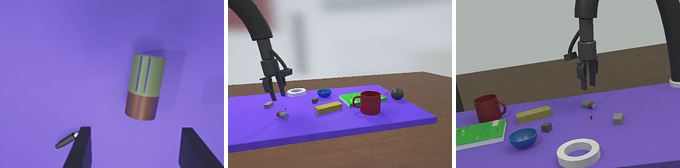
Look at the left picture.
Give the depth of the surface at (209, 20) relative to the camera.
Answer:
roughly 170 mm
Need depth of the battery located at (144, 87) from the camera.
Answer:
roughly 160 mm
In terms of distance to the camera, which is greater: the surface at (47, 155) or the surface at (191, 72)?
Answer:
the surface at (47, 155)
